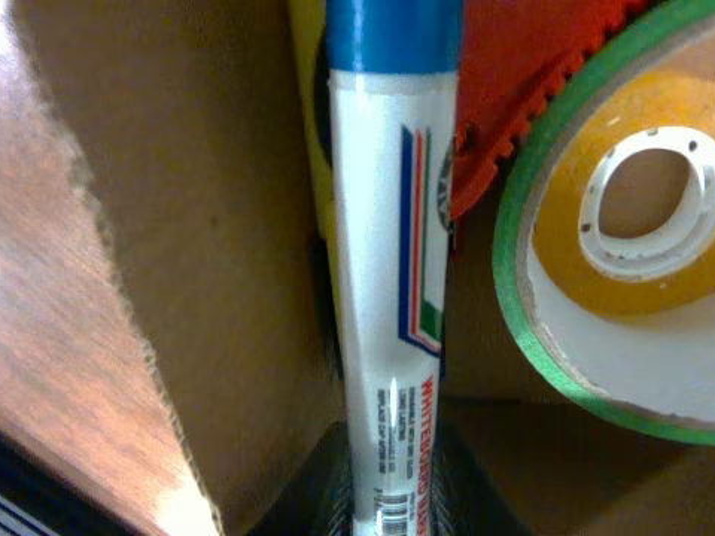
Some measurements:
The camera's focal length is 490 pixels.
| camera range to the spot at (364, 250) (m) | 0.065 |
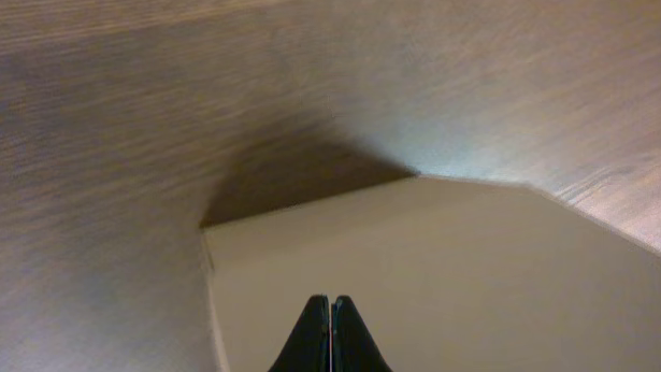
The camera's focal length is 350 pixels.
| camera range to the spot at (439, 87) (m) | 0.304 |
